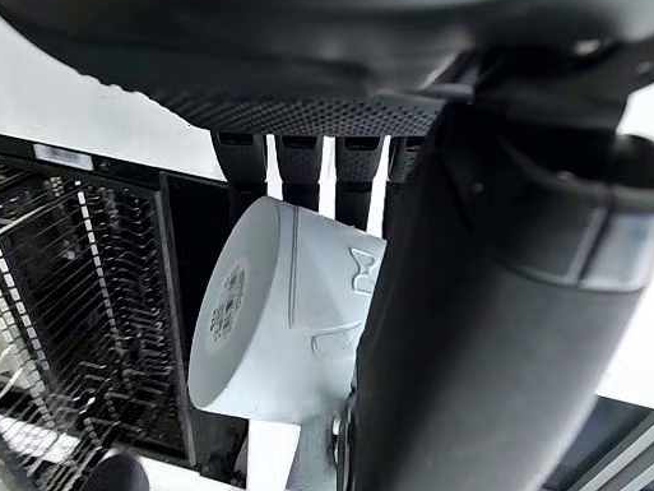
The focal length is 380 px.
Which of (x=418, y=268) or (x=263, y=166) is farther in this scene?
(x=263, y=166)

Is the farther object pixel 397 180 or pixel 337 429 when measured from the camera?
pixel 397 180

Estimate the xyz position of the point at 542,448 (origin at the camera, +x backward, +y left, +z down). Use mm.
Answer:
(-54, -31, 29)

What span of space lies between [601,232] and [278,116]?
6.6 centimetres

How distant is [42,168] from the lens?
1.288 feet

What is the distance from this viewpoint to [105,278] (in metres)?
0.521

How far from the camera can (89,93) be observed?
1.088 ft

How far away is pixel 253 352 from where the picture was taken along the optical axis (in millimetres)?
102

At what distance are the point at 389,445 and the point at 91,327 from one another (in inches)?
24.88

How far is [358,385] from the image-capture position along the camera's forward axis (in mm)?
73

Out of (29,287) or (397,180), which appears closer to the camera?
(397,180)

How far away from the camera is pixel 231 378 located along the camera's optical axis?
4.07 inches

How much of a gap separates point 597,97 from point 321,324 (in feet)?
0.266

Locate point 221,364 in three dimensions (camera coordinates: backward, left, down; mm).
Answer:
(-114, 31, 35)

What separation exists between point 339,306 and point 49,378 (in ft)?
1.996

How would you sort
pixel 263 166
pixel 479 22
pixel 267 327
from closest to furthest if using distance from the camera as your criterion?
pixel 479 22, pixel 267 327, pixel 263 166

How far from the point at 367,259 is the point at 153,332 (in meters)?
0.531

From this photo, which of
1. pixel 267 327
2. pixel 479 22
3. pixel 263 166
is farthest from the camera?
pixel 263 166

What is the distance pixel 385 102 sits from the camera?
7.7 cm

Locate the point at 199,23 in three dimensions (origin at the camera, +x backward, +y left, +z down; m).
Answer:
(-0.046, 0.015, -0.027)

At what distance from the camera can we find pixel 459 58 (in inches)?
1.92

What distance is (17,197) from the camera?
1.271 ft

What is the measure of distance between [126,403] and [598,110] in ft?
2.502
